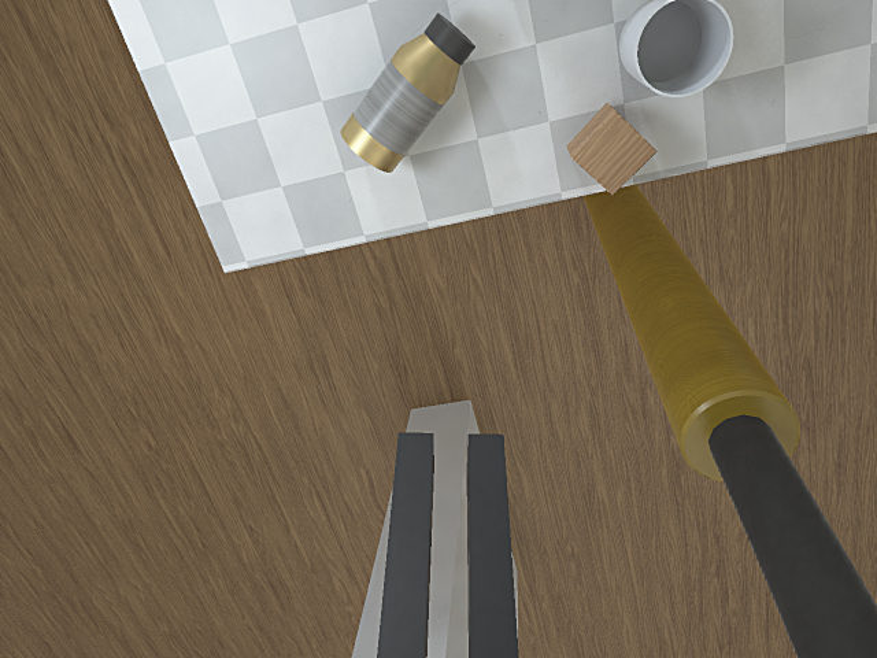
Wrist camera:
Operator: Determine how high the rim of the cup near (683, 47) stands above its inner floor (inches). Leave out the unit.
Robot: 2.1
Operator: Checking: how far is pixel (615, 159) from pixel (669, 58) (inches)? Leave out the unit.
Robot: 2.8
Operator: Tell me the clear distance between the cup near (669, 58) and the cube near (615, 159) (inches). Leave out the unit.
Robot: 0.8
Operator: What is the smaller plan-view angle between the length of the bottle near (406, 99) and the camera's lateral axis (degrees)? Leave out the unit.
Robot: 51
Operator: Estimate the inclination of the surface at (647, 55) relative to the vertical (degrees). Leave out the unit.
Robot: 90
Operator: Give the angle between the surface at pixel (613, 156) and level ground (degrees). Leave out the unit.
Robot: 0
